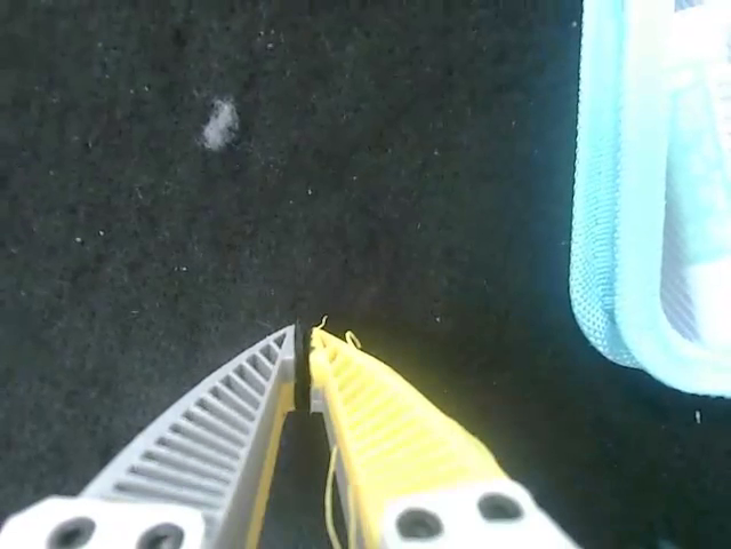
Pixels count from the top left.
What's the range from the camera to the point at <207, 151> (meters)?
about 0.146m
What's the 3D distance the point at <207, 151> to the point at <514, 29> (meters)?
about 0.096m
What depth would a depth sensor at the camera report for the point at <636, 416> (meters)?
about 0.143m
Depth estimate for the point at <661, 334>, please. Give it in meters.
about 0.113m
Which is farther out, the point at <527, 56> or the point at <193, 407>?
the point at <527, 56>
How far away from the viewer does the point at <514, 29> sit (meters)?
about 0.152m
